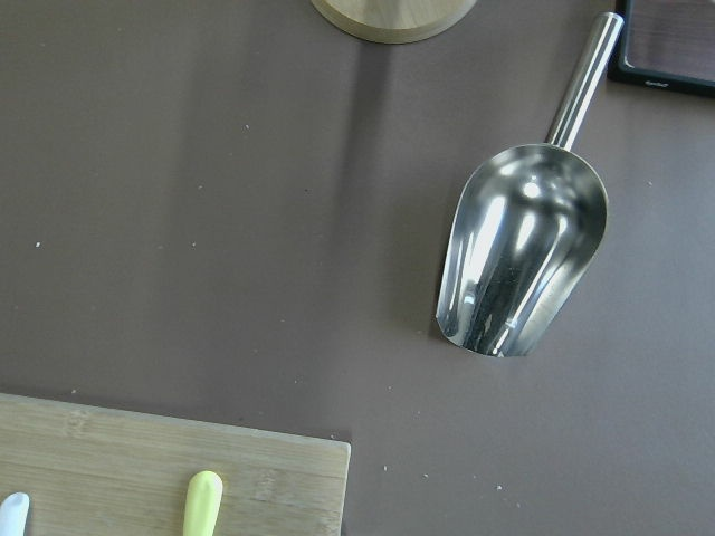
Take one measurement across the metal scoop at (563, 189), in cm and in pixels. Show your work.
True size ≈ 8.2 cm
Edge pixels: (487, 160), (607, 207)
Size in the image = √((607 - 487)² + (207 - 160)²) = 129 px
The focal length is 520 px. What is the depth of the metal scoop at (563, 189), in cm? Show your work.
Depth = focal length × true size / size in the image = 520 × 8.2 / 129 = 33.1 cm
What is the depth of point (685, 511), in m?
0.358
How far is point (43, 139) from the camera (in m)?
0.383
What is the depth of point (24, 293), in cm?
37.4
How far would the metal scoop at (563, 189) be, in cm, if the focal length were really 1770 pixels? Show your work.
Depth = focal length × true size / size in the image = 1770 × 8.2 / 129 = 112.5 cm
